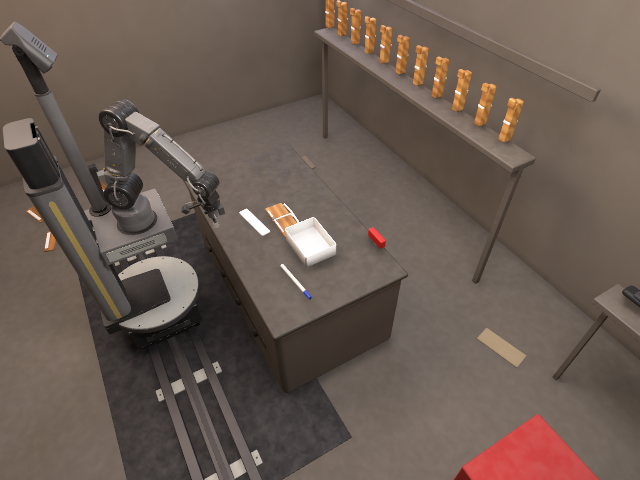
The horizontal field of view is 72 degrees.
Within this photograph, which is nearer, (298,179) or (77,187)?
(298,179)

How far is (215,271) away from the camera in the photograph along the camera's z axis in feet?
8.26

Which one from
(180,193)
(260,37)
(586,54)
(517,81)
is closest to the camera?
(586,54)

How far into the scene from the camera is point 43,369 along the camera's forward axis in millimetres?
2111

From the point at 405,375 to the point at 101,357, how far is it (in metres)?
1.46

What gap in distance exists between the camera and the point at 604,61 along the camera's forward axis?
5.753 feet

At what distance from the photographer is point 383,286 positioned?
1.79m

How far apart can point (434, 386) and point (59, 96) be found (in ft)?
9.51

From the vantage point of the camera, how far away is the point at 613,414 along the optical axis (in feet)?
6.33

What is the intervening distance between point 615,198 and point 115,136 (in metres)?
2.02

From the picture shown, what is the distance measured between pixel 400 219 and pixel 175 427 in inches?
67.89

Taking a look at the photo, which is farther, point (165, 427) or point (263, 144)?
point (263, 144)

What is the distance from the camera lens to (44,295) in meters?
2.42

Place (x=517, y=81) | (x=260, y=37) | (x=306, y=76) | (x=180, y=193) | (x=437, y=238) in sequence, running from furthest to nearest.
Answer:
(x=306, y=76) → (x=260, y=37) → (x=180, y=193) → (x=437, y=238) → (x=517, y=81)

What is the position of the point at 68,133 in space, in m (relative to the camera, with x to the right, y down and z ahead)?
(-0.916, -0.388, 1.612)

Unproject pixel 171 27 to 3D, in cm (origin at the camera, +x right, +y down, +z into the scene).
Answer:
(-100.2, -143.4, 298.7)

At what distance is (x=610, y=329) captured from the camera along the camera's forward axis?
2.19 metres

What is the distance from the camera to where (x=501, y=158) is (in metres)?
1.87

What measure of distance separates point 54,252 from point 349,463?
2.08 metres

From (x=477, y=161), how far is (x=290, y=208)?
1.19 m

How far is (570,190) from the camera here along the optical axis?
82.74 inches

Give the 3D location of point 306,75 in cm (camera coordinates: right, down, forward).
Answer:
(-11.4, -139.3, 374.8)

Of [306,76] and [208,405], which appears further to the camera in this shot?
[306,76]
